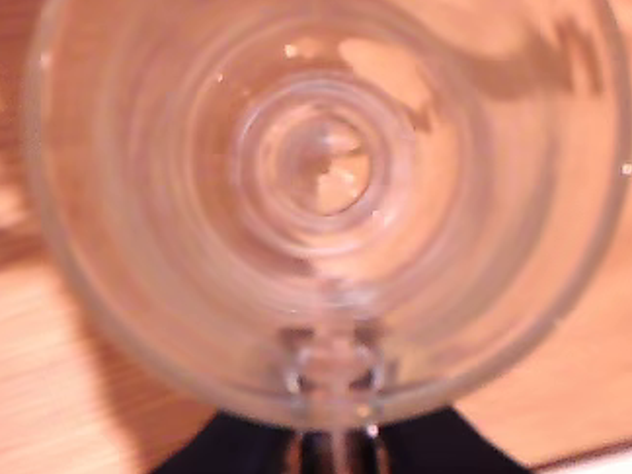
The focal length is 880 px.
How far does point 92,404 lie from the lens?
25.4cm

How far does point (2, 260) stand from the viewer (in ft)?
0.814

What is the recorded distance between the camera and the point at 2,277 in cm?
24.8

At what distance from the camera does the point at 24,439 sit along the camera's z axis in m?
0.252

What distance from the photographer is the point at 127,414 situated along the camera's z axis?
0.840ft

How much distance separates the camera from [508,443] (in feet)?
0.896

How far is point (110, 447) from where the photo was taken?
0.256 metres

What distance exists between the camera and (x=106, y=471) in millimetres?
256

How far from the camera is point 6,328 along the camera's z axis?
24.9 cm
